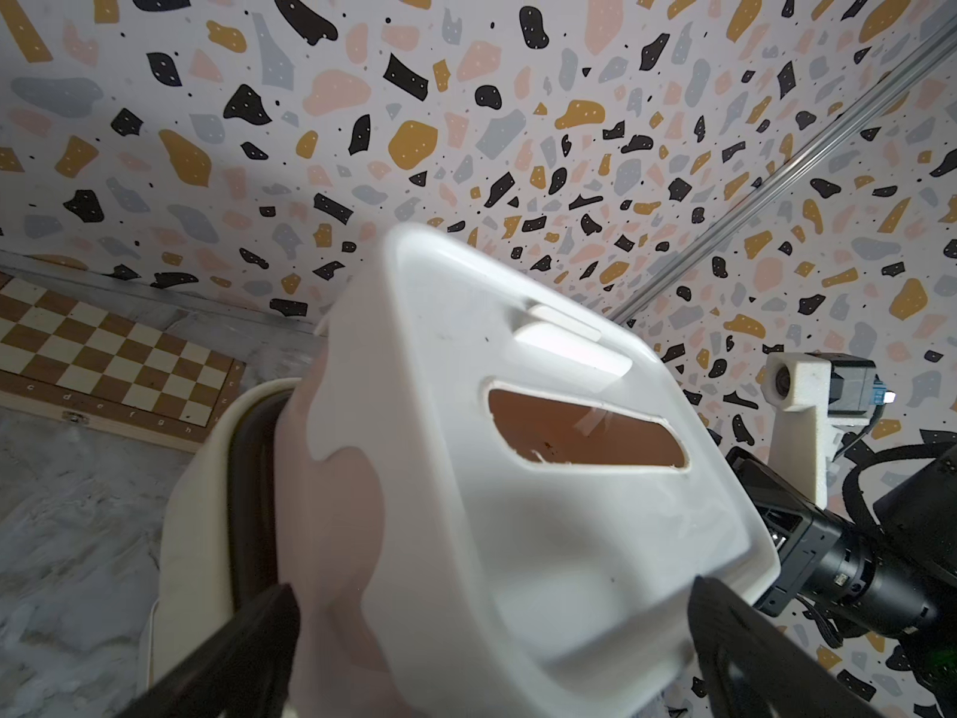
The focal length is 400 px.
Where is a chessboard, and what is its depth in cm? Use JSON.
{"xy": [27, 350], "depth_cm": 39.2}
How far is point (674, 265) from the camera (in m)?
0.894
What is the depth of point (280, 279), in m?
0.615
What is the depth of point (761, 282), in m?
0.788
